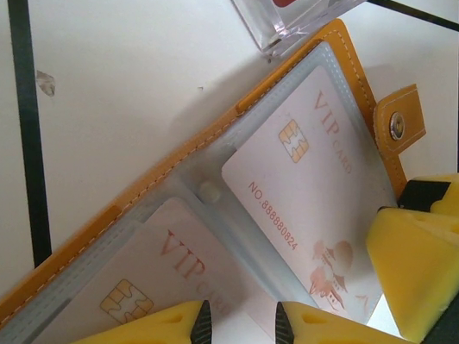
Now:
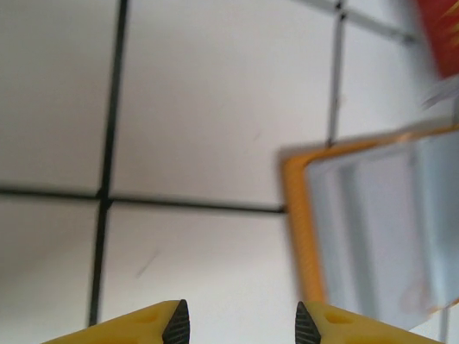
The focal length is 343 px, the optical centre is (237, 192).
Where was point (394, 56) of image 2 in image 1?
out of view
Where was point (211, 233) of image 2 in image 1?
out of view
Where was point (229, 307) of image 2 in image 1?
out of view
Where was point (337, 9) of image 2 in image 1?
out of view
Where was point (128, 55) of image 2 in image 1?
out of view
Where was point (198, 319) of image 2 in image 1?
out of view
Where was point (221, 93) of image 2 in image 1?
out of view
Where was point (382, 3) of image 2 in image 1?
out of view
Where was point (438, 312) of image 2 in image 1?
out of view
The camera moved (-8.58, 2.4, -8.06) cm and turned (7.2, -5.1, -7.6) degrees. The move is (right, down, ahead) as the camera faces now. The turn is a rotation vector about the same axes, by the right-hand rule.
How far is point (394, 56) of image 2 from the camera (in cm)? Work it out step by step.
Match in image 1: out of view, so can't triangulate
Depth by eye: about 18.4 cm
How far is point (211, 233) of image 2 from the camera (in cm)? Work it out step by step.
Match in image 1: out of view, so can't triangulate
Depth by eye: about 13.7 cm
